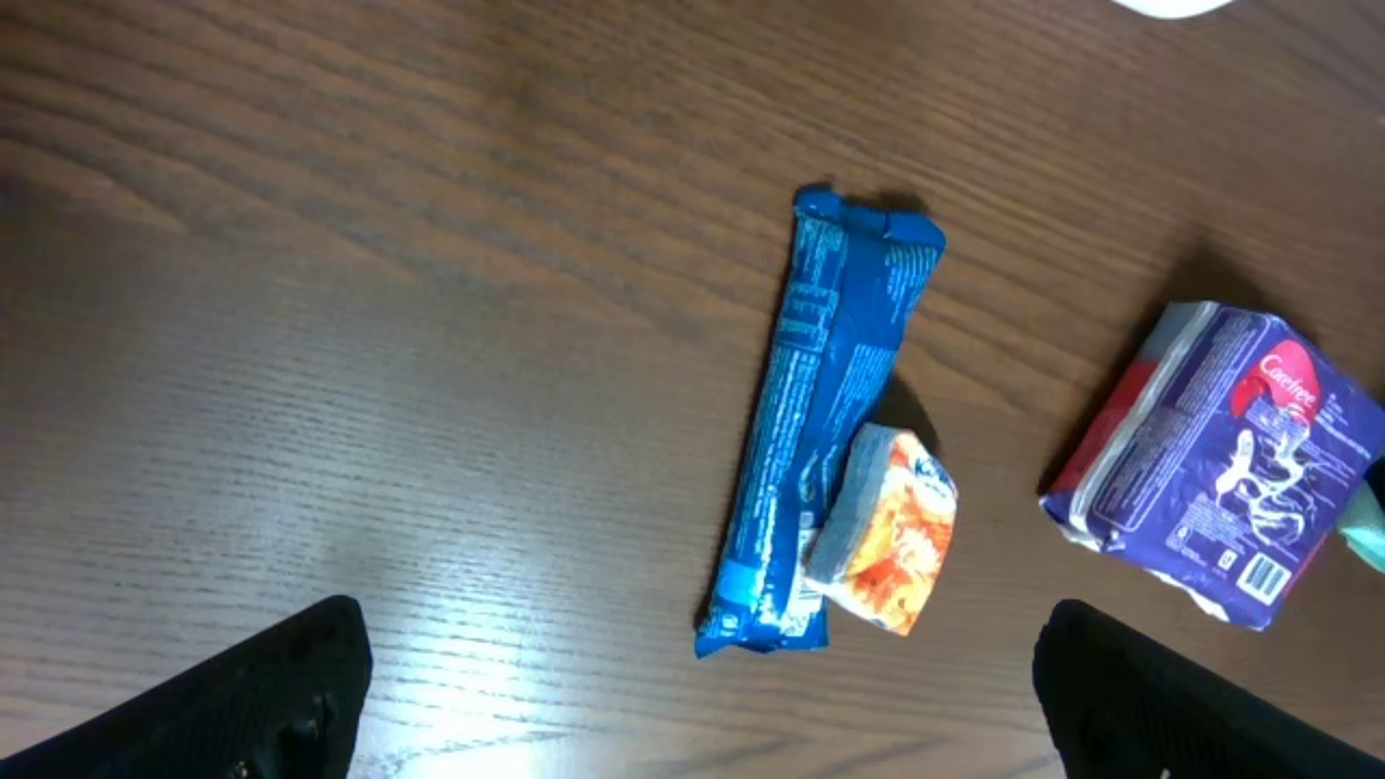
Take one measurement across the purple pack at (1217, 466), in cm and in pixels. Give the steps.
True span ≈ 12.5 cm
Opposite edges: (1150, 570), (1301, 338)
Span in pixels = sqrt((1301 - 1150)^2 + (570 - 338)^2) = 277 px
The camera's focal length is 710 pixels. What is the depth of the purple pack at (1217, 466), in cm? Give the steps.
Depth = focal length * true span / span in pixels = 710 * 12.5 / 277 = 32.0 cm
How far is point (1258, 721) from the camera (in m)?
0.062
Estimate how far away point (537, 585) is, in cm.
28.9
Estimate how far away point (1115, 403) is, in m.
0.336
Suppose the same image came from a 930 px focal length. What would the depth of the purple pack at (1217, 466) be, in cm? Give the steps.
Depth = focal length * true span / span in pixels = 930 * 12.5 / 277 = 42.0 cm
